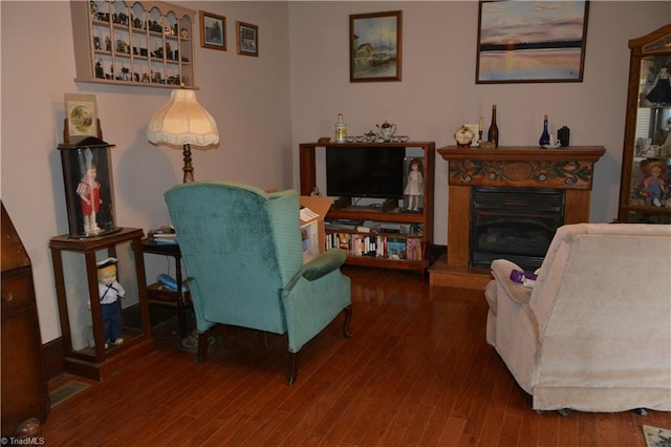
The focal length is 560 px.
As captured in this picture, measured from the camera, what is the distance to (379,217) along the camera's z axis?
200 inches

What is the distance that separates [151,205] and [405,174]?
233cm

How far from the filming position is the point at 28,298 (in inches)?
98.3

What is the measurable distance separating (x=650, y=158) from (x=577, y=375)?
2332 millimetres

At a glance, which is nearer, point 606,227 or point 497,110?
point 606,227

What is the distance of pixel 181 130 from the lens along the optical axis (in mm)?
3305

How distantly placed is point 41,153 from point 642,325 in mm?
3146

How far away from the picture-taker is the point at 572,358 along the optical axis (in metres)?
2.58

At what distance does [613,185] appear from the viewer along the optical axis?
15.5 ft

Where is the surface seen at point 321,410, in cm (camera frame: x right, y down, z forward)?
(-7, 93, 275)

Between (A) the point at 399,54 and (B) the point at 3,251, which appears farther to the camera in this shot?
(A) the point at 399,54

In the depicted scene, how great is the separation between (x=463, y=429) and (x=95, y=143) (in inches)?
96.1

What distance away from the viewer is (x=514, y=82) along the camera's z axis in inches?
191

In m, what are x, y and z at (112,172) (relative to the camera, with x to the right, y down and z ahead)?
(-1.41, -0.32, 3.51)

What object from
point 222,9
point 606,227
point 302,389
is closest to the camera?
point 606,227

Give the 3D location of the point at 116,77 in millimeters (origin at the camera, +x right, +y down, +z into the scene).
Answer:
(-1360, -910, 3457)

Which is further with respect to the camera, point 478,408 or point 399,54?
point 399,54

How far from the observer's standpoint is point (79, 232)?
310cm

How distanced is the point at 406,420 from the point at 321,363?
2.49 feet

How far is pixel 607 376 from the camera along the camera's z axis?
2592 millimetres

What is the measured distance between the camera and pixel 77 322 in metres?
3.20

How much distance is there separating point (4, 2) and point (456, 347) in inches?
124

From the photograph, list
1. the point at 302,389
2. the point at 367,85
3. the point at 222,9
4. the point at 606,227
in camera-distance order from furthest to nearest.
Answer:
the point at 367,85 → the point at 222,9 → the point at 302,389 → the point at 606,227
